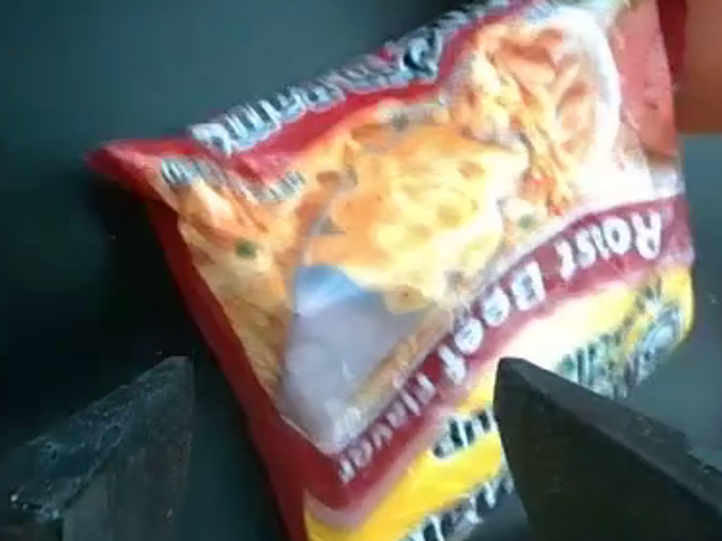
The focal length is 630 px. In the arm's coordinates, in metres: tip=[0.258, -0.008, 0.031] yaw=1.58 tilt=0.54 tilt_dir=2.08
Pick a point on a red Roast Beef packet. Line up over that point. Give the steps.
Red Roast Beef packet: pixel (441, 289)
Spot straight below the gripper: (348, 383)
Gap right in the picture ≈ 0.015 m
Gap up in the picture ≈ 0.017 m
Picture right, in the arm's axes = (cos(yaw), sin(yaw)) = (cos(1.58), sin(1.58)) = (-0.009, 1.000)
Picture up, in the arm's axes = (-sin(yaw), cos(yaw)) = (-1.000, -0.009)
Move = gap right × picture right + gap up × picture up = 0.015 × (-0.009, 1.000) + 0.017 × (-1.000, -0.009) = (-0.017, 0.015) m
New position = tip + move = (0.258, -0.008) + (-0.017, 0.015) = (0.241, 0.007) m
Distance to move = √((-0.017)² + 0.015²) = 0.023 m
Lined up to begin with (within 0.02 m)? 0.023 ≥ 0.02, so no
